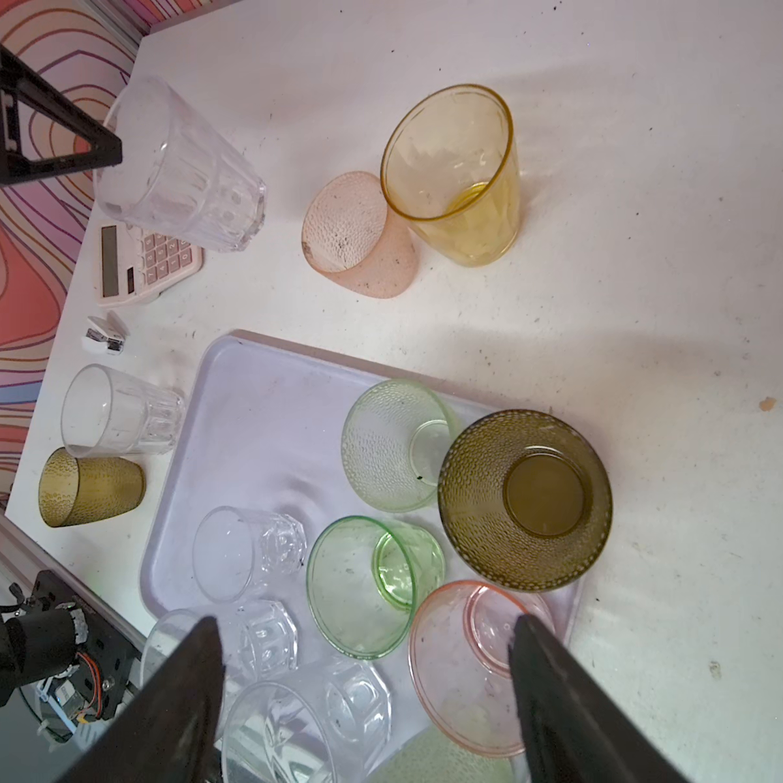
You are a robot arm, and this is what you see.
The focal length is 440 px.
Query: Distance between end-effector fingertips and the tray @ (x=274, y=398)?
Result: Right now, the tray is 330 mm from the gripper tips.
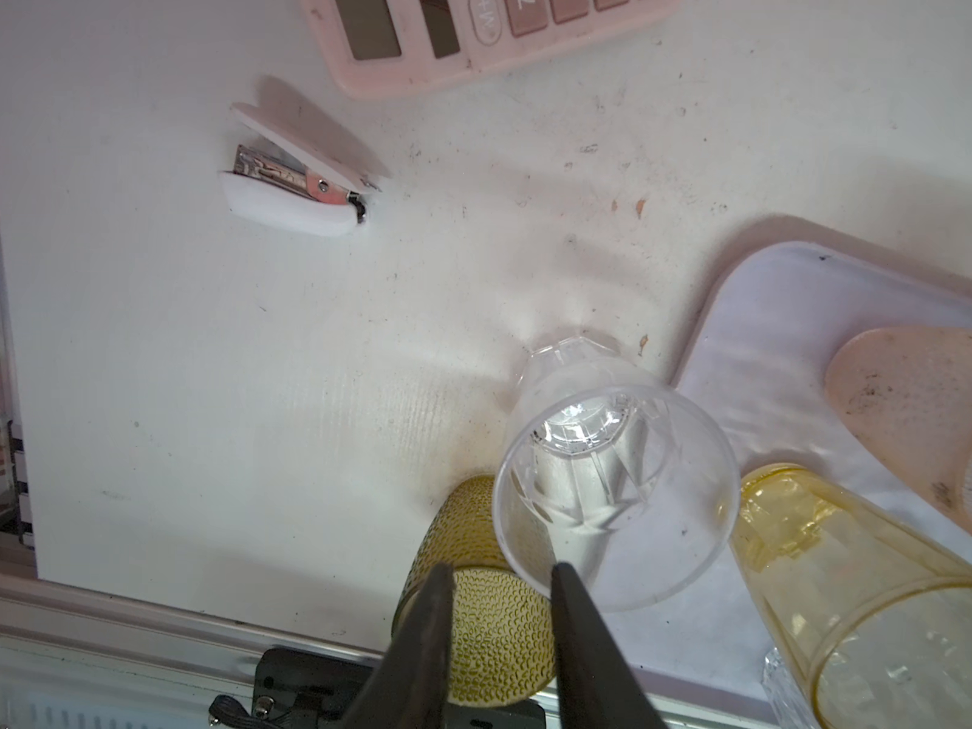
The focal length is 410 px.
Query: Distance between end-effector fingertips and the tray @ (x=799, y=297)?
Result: Right now, the tray is 201 mm from the gripper tips.
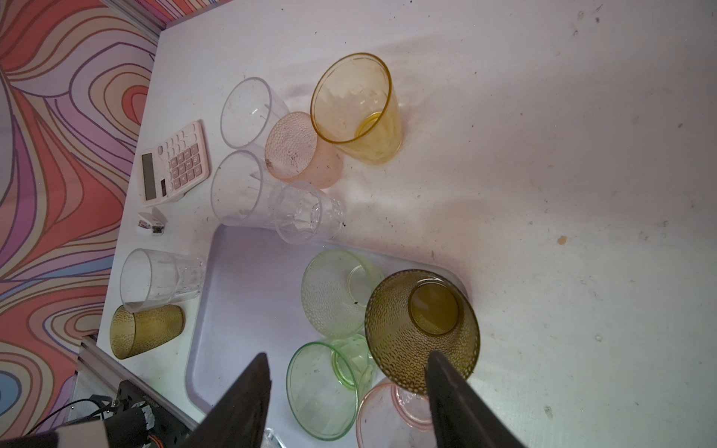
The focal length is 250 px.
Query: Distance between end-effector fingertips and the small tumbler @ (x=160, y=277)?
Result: Right now, the small tumbler @ (x=160, y=277) is 362 mm from the gripper tips.
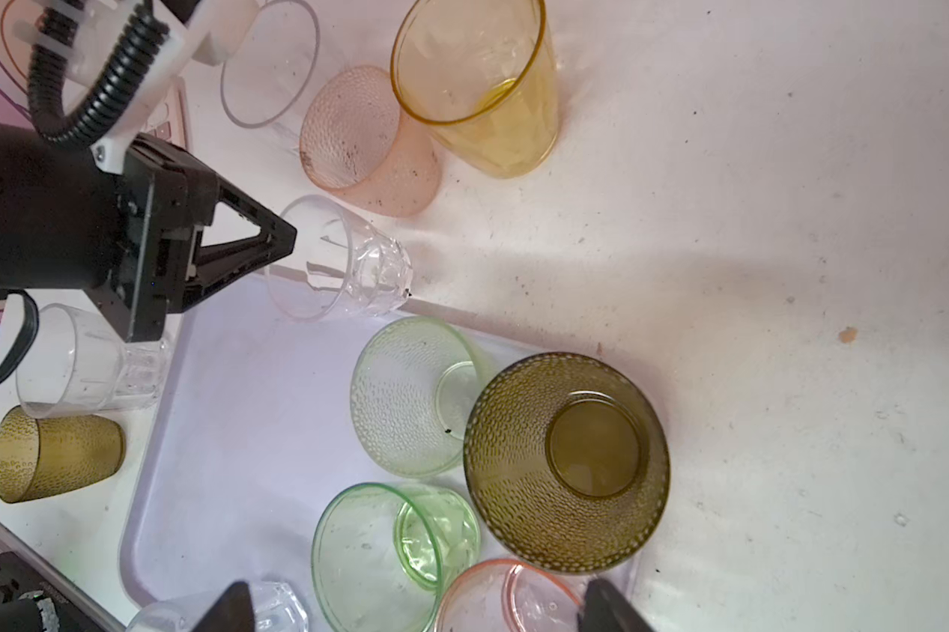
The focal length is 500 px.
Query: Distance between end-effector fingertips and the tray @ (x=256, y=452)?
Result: Right now, the tray is 318 mm from the gripper tips.
